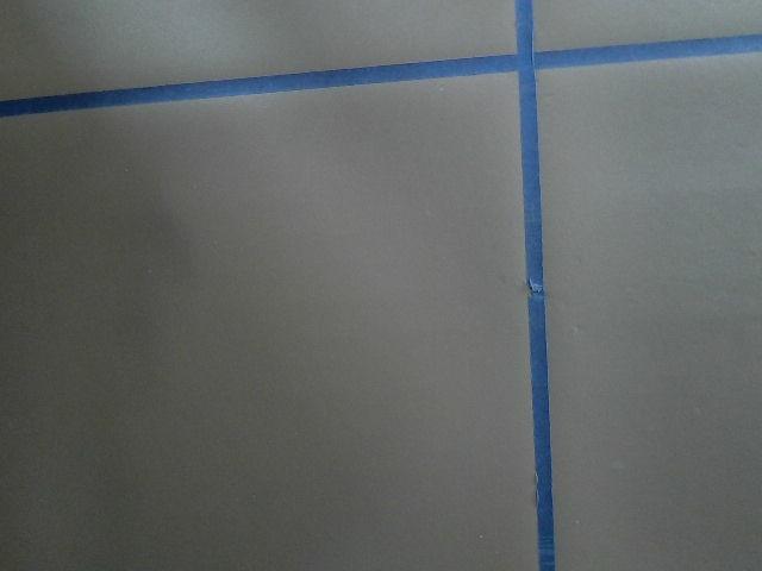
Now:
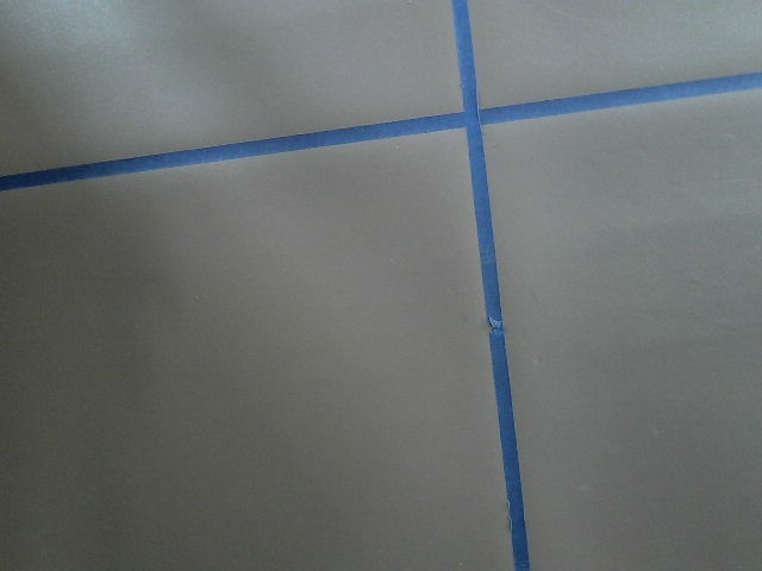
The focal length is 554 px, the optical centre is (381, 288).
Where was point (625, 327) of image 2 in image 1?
[674, 298]
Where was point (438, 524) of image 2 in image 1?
[461, 494]
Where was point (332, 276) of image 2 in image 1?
[363, 228]
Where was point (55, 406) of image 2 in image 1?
[59, 351]
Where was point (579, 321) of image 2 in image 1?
[625, 289]
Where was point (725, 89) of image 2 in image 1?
out of view
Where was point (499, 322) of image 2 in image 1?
[540, 286]
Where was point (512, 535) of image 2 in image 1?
[538, 509]
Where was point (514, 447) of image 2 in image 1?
[547, 419]
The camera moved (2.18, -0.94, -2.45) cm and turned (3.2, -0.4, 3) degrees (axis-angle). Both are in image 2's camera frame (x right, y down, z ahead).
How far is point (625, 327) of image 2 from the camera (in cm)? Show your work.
Match in image 1: (674, 298)
Lens distortion: small
Without the rotation = (674, 298) rotated by (-3.2, 0.4, -3) degrees = (680, 314)
Shift in x = 680 - 625 = 55 px
Pixels from centre = 680 - 381 = 299 px
Depth = (focal length * move right - pixels from centre * move ahead) / shift = (554 * 2.18 - 299 * (-2.45)) / 55 = (1207.72 - (-732.55)) / 55 = 1940.27 / 55 = 35.3 cm
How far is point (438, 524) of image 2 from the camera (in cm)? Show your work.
Match in image 1: (461, 494)
Lens distortion: small
Without the rotation = (461, 494) rotated by (-3.2, 0.4, -3) degrees = (479, 526)
Shift in x = 479 - 438 = 41 px
Pixels from centre = 479 - 381 = 98 px
Depth = (focal length * move right - pixels from centre * move ahead) / shift = (554 * 2.18 - 98 * (-2.45)) / 41 = (1207.72 - (-240.1)) / 41 = 1447.82 / 41 = 35.3 cm
